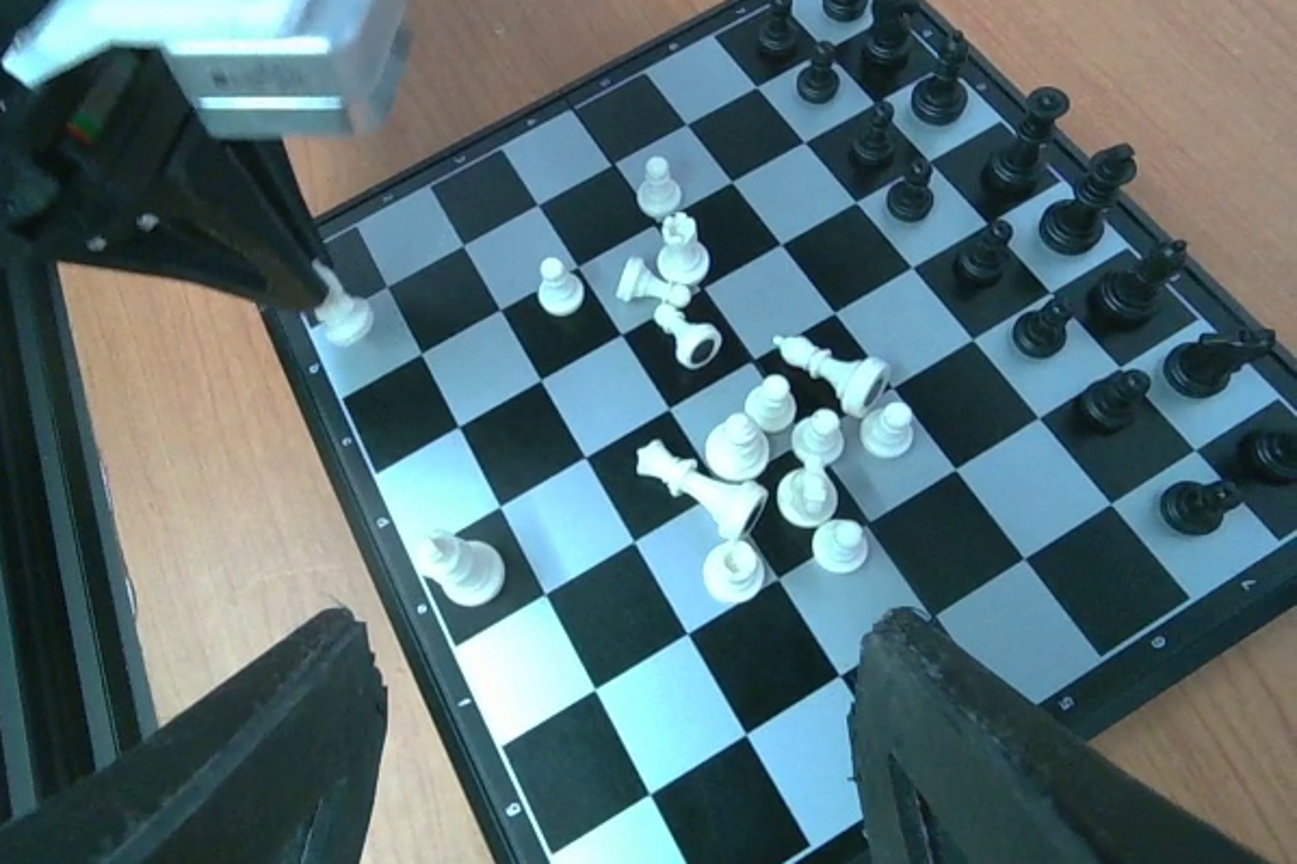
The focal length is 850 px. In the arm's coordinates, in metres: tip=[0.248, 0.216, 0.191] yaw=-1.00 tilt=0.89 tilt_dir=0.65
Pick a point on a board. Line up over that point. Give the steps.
Board: pixel (635, 724)
Spot straight below the gripper: (672, 709)
Gap right in the image ~ -0.011 m
Gap up in the image ~ -0.005 m
Image right, in the arm's axes = (cos(yaw), sin(yaw)) = (cos(-1.00), sin(-1.00)) = (0.540, -0.841)
Image up, in the arm's axes = (-sin(yaw), cos(yaw)) = (0.841, 0.540)
Move = gap right * image right + gap up * image up = -0.011 * (0.540, -0.841) + (-0.005) * (0.841, 0.540) = (-0.010, 0.007) m
New position = tip + move = (0.248, 0.216) + (-0.010, 0.007) = (0.238, 0.223) m
Distance to move = sqrt((-0.010)**2 + 0.007**2) = 0.012 m
Lined up before the move (within 0.02 m)? 0.012 < 0.02, so yes
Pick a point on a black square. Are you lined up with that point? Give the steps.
Black square: pixel (1096, 570)
Spot straight below the gripper: (672, 709)
Gap right in the image ~ 0.124 m
Gap up in the image ~ 0.037 m
Image right, in the arm's axes = (cos(yaw), sin(yaw)) = (cos(-1.00), sin(-1.00)) = (0.540, -0.841)
Image up, in the arm's axes = (-sin(yaw), cos(yaw)) = (0.841, 0.540)
Move = gap right * image right + gap up * image up = 0.124 * (0.540, -0.841) + 0.037 * (0.841, 0.540) = (0.098, -0.084) m
New position = tip + move = (0.248, 0.216) + (0.098, -0.084) = (0.346, 0.132) m
Distance to move = sqrt(0.098**2 + (-0.084)**2) = 0.129 m
Lined up (within 0.02 m)? 0.129 >= 0.02, so no
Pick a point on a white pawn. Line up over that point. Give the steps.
White pawn: pixel (683, 258)
Spot straight below the gripper: (672, 709)
Gap right in the image ~ 0.006 m
Gap up in the image ~ 0.140 m
Image right, in the arm's axes = (cos(yaw), sin(yaw)) = (cos(-1.00), sin(-1.00)) = (0.540, -0.841)
Image up, in the arm's axes = (-sin(yaw), cos(yaw)) = (0.841, 0.540)
Move = gap right * image right + gap up * image up = 0.006 * (0.540, -0.841) + 0.140 * (0.841, 0.540) = (0.121, 0.071) m
New position = tip + move = (0.248, 0.216) + (0.121, 0.071) = (0.369, 0.287) m
Distance to move = sqrt(0.121**2 + 0.071**2) = 0.140 m
Lined up before the move (within 0.02 m)? 0.140 >= 0.02, so no
